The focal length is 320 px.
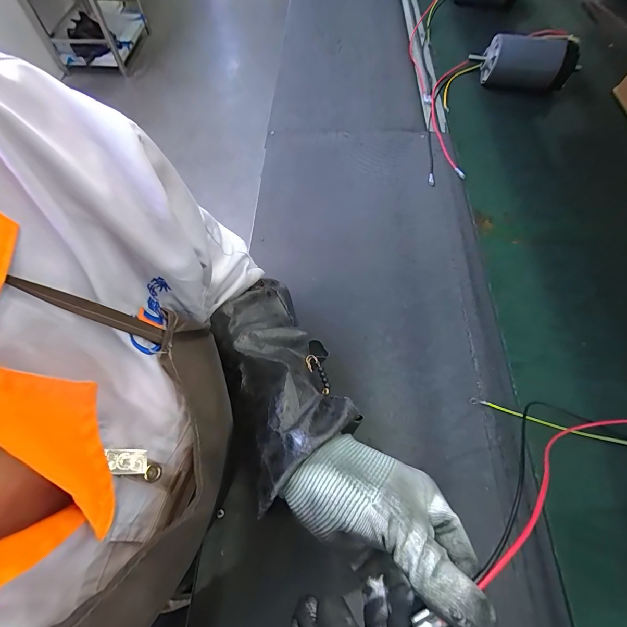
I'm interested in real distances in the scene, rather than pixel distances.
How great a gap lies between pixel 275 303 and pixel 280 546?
0.236 m

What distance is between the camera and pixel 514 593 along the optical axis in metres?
0.298

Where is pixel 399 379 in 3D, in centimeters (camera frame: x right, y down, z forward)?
(10.5, 8.0, 39.2)

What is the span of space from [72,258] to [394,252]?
1.356 feet

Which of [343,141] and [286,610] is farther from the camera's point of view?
[343,141]

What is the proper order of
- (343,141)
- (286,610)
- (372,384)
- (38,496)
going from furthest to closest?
(343,141), (372,384), (286,610), (38,496)

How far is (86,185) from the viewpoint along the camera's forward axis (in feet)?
0.517

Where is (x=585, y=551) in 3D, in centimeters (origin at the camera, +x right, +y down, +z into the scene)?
(26.6, 23.3, 31.6)

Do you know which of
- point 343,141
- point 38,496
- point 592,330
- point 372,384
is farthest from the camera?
point 343,141

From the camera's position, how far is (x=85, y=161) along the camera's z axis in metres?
0.159

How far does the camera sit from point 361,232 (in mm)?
511

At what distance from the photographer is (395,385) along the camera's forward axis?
38.9cm

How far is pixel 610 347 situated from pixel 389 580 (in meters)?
0.415

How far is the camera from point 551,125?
76.8cm

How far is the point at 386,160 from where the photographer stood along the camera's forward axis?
1.923ft

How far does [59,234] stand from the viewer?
151mm

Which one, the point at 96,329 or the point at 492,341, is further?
the point at 492,341

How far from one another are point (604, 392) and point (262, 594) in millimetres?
434

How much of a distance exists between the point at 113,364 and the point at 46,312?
4.0cm

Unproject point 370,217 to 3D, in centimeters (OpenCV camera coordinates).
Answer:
(9.2, -15.6, 52.4)

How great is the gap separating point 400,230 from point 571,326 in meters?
0.266

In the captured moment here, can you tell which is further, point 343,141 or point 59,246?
point 343,141

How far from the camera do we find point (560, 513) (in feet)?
1.084
